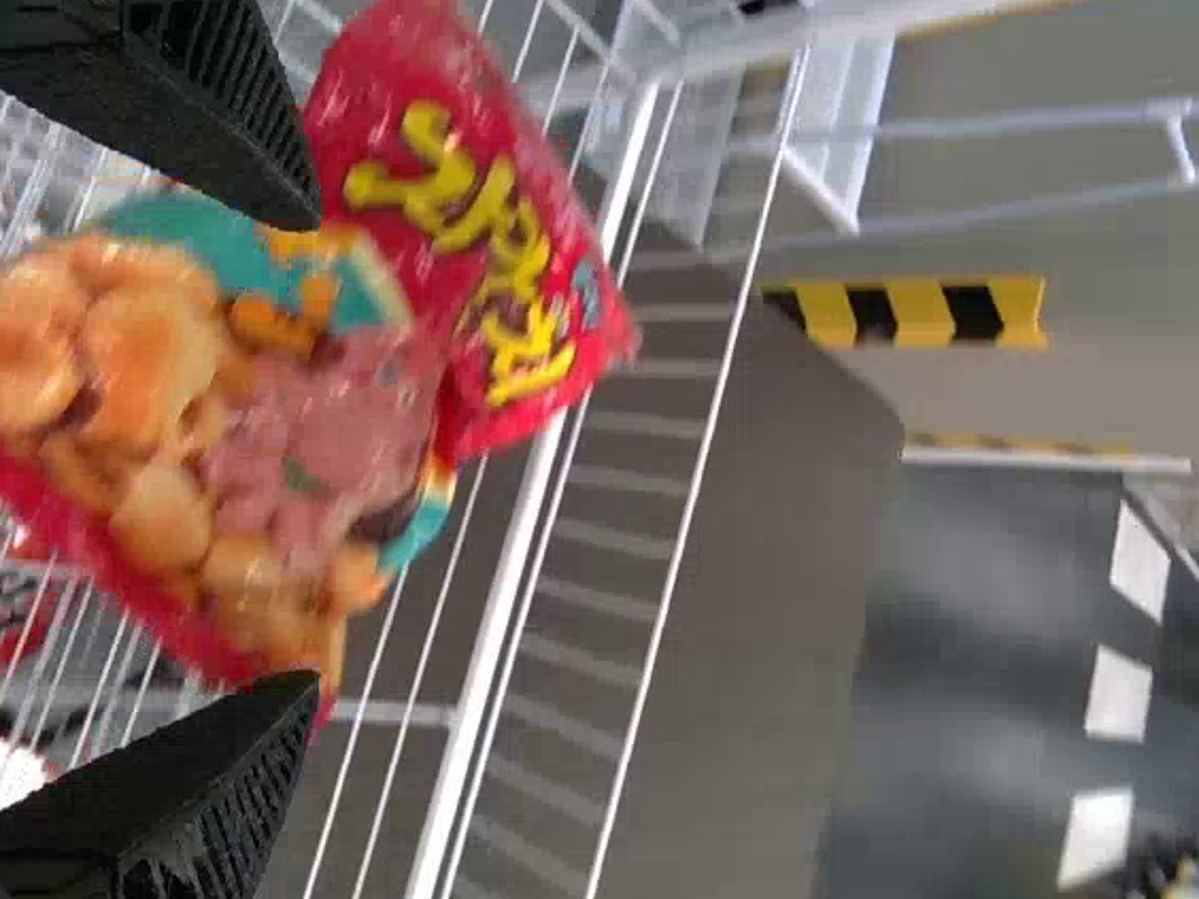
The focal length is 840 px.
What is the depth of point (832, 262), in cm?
163.9
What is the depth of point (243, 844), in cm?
13.0
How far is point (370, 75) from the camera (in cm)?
26.9
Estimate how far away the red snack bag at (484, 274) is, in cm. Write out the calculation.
True size ≈ 15.6 cm
Endpoints: (359, 15), (552, 415)
Size in the image = √((552 - 359)² + (415 - 15)²) = 444 px
Distance = focal length × true size / size in the image = 840 × 15.6 / 444 = 29.5 cm
